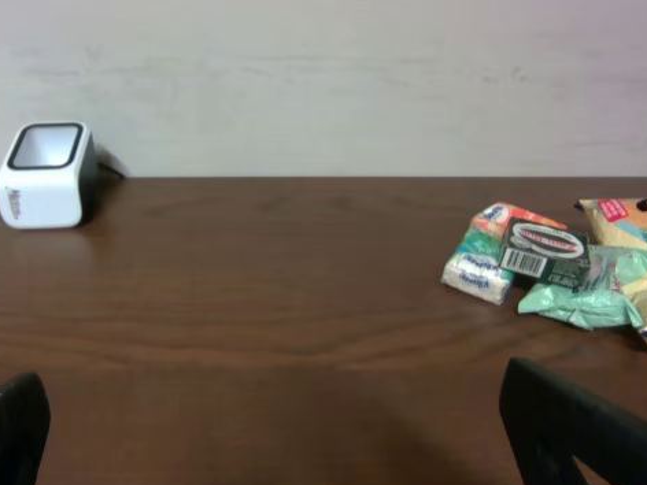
Is the black-and-white barcode label located at x=522, y=262 less than 830 millimeters from where the fingers end? (yes/no)

Yes.

What lateral correction lines the TCP up with the white barcode scanner located at x=47, y=176?

230 millimeters left.

How far ahead, along the approach direction, is the white barcode scanner located at x=47, y=176 from the gripper fingers?

378 millimeters.

